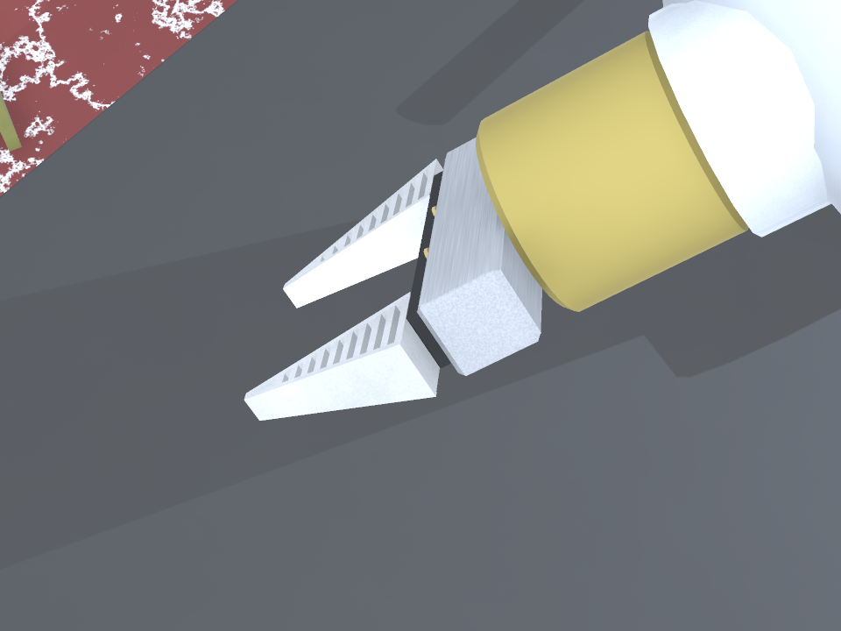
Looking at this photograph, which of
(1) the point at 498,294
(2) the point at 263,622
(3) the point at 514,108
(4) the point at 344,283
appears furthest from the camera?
(2) the point at 263,622

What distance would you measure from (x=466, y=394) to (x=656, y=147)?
0.42m

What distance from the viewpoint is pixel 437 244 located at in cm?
52.0

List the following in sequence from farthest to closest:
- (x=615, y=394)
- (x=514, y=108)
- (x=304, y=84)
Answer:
(x=304, y=84) > (x=615, y=394) > (x=514, y=108)

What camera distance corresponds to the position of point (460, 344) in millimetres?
490

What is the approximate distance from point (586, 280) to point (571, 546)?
1.237ft

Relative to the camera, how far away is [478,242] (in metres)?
0.50

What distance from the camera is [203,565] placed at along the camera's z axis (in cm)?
85.4

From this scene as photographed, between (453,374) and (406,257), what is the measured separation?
1.034ft

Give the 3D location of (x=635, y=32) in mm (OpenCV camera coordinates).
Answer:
(138, -181, 1000)

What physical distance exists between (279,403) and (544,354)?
401 millimetres

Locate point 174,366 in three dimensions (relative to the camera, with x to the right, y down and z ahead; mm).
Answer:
(-142, 30, 903)

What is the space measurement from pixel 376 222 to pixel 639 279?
0.12 m

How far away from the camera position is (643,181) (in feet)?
1.60

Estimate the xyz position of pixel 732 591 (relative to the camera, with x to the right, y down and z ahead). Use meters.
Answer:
(0.170, 0.150, 0.848)

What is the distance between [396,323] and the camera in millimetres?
503

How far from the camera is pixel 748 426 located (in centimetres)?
88.8

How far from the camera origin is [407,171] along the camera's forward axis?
37.68 inches

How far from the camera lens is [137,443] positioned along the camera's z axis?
0.88m

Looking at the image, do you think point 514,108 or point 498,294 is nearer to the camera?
point 498,294

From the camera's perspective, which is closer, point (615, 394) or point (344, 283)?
point (344, 283)

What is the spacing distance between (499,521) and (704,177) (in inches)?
16.27
